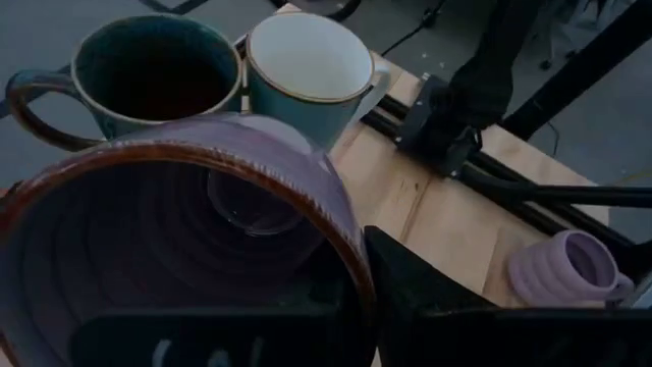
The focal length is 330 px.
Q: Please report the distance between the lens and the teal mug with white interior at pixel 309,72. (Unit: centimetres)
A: Approximately 22.9 cm.
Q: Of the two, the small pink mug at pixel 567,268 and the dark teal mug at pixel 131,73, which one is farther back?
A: The small pink mug.
